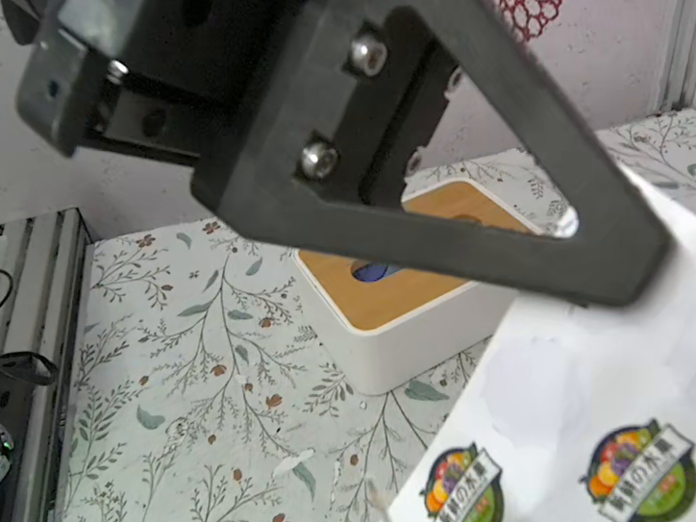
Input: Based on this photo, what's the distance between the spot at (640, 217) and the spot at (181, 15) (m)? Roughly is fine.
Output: 0.08
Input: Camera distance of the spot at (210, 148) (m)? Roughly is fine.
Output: 0.12
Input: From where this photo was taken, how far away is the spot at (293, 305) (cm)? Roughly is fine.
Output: 56
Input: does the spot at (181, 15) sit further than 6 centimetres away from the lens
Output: Yes.
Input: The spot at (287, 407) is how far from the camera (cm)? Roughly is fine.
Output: 48
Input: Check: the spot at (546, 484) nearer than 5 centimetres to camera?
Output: No.
